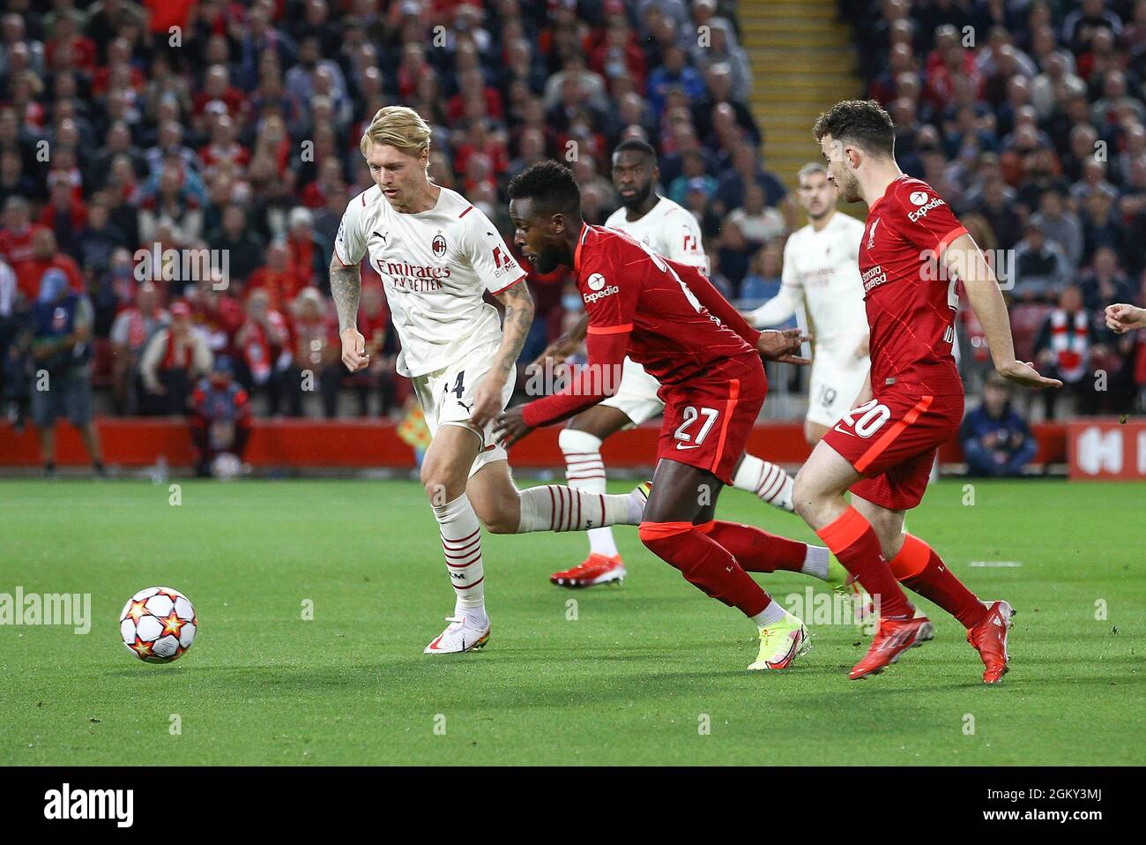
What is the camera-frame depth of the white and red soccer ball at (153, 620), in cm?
626.6
